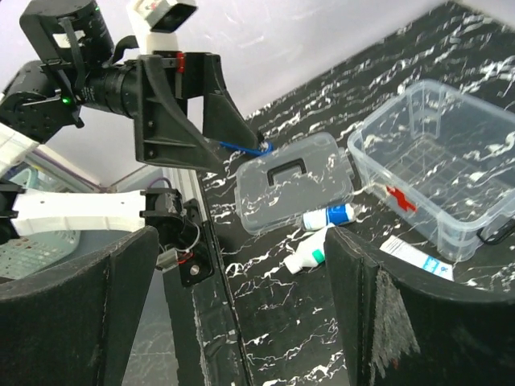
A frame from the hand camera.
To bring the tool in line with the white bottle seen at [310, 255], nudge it right.
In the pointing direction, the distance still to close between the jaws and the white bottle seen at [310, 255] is 16.0 cm.
